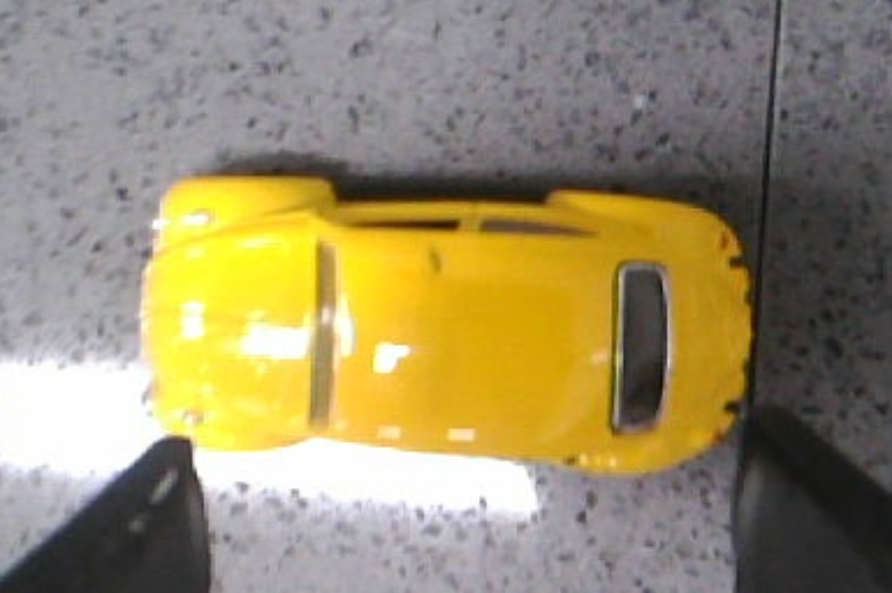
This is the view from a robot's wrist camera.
| the yellow beetle at pixel (x=568, y=327) depth along approach from the fingertips | 5.9cm. |
| TCP lateral offset to the yellow beetle at pixel (x=568, y=327) | Right: 1.3cm. |
